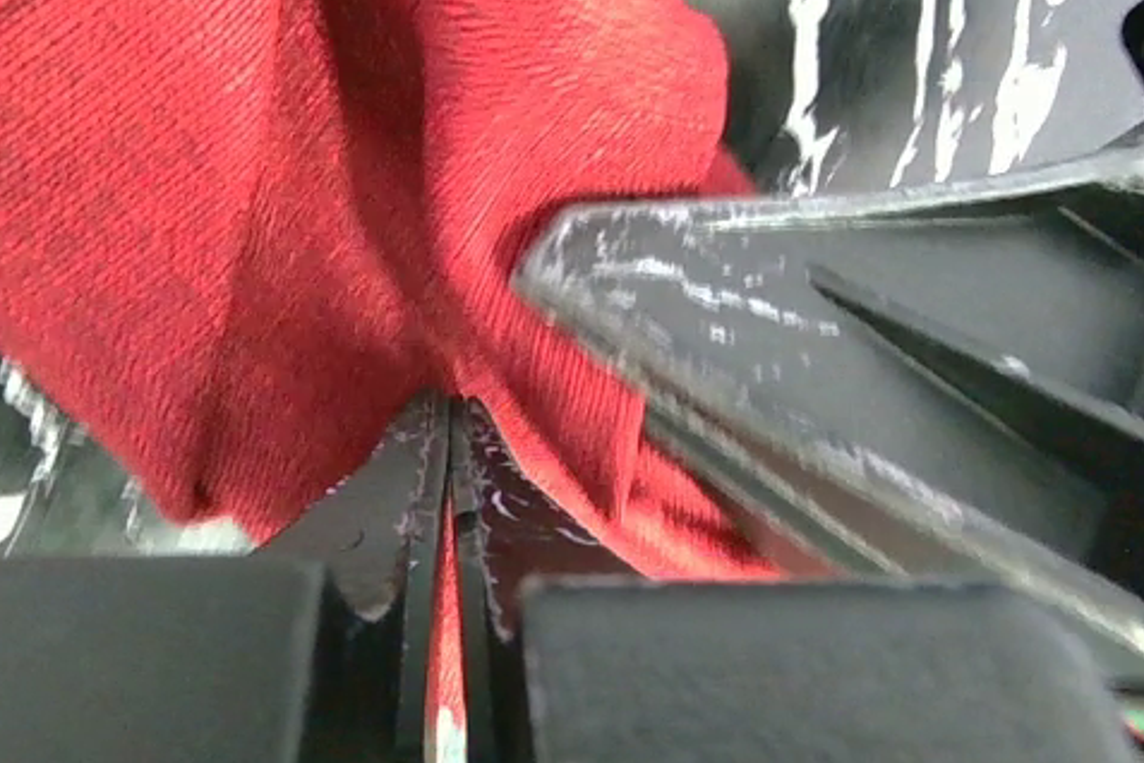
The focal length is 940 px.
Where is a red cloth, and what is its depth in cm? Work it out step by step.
Pixel: (219, 109)
Endpoints: (86, 421), (691, 15)
Size in the image = √((691 − 86)² + (421 − 15)²) = 729 px
True size ≈ 9.7 cm
Depth = focal length × true size / size in the image = 940 × 9.7 / 729 = 12.5 cm
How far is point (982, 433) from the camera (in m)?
0.11
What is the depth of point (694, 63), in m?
0.13
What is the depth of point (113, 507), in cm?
13.6
